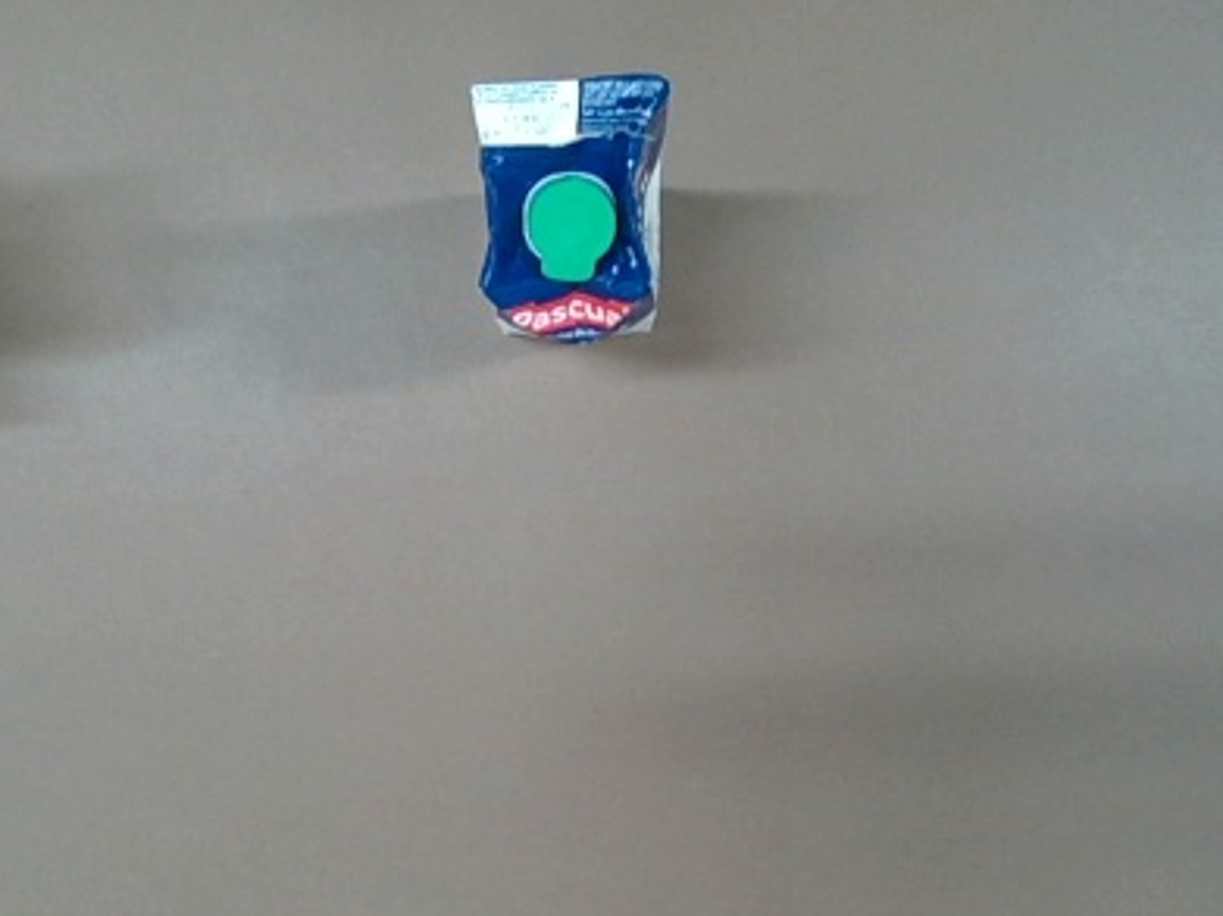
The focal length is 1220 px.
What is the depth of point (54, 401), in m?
0.620
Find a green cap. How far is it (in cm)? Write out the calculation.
Location: (570, 207)
Edges: (570, 173), (570, 282)
Apparent size = 282 - 173 = 109 px
Actual size ≈ 3.7 cm
Distance = focal length × actual size / apparent size = 1220 × 3.7 / 109 = 41.4 cm
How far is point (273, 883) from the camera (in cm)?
64.8
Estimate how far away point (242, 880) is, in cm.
64.8
